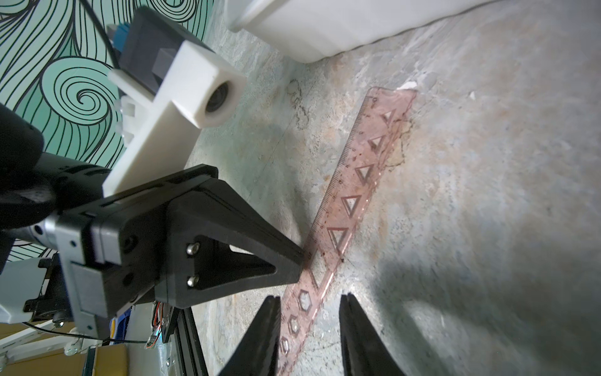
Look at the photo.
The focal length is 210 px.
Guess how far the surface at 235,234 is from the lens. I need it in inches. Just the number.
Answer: 4.7
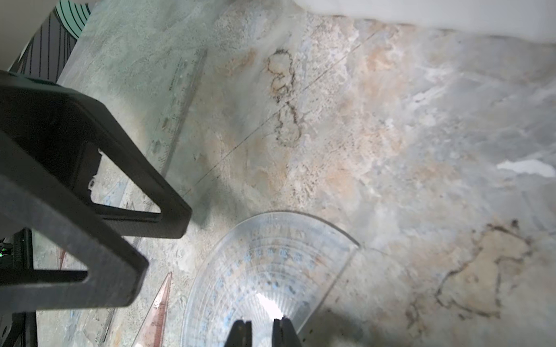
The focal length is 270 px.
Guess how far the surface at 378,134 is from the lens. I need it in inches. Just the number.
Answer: 4.0
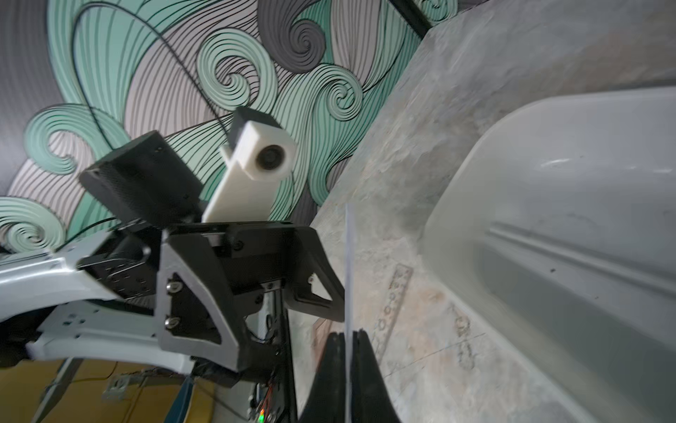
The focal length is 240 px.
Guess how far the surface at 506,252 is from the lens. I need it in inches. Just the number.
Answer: 8.4
